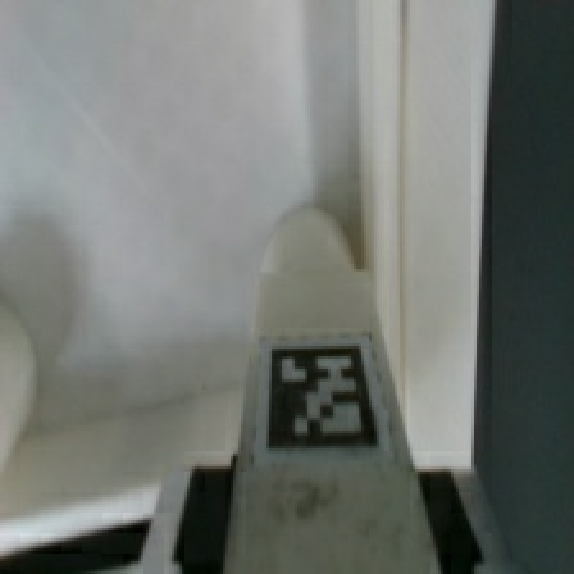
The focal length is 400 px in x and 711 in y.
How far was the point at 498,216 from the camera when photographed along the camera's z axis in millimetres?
140

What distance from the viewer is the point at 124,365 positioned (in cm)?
14.3

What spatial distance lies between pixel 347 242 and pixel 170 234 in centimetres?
5.8

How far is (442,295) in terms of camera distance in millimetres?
112

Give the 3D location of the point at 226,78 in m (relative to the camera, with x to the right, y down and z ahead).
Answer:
(-0.019, -0.035, 0.122)

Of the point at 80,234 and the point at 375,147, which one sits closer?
the point at 375,147

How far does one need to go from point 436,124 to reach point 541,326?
3.23 inches

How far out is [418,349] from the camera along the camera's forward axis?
11.6cm

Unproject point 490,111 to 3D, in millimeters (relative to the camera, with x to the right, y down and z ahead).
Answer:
(64, -31, 131)

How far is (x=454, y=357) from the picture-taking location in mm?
116

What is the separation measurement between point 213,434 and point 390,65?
0.285 feet

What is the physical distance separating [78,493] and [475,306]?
0.415ft

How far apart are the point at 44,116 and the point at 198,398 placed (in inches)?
2.76

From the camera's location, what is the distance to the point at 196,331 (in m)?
0.14

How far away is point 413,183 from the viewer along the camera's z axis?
0.10 metres

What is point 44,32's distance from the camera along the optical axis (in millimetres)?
119

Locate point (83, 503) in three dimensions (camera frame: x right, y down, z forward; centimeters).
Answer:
(-6.6, 4.0, 13.0)

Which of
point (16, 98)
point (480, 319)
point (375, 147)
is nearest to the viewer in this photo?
point (375, 147)

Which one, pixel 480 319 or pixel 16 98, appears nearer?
pixel 16 98

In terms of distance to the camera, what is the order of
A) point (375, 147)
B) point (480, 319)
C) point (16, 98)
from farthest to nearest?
point (480, 319), point (16, 98), point (375, 147)

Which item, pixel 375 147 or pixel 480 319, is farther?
pixel 480 319

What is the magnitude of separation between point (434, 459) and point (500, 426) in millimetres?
52

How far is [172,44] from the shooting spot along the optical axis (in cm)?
12.0
